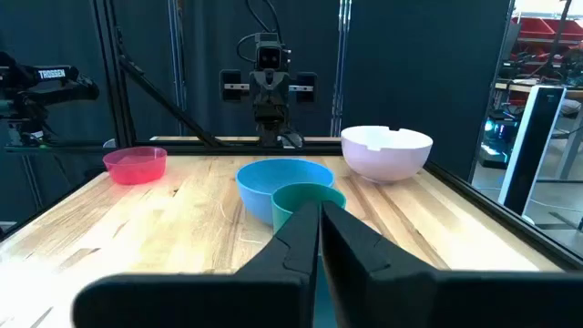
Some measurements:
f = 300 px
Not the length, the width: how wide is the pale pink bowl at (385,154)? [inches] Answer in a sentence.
To fit around the pale pink bowl at (385,154), the fingers should spread 6.1 in.
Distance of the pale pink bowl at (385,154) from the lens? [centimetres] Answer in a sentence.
The camera sees the pale pink bowl at (385,154) at a depth of 53.2 cm.
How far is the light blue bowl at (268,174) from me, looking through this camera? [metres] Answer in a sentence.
The light blue bowl at (268,174) appears at a camera distance of 0.486 m.
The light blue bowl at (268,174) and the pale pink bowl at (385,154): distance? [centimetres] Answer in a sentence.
The Euclidean distance from the light blue bowl at (268,174) to the pale pink bowl at (385,154) measures 21.5 cm.
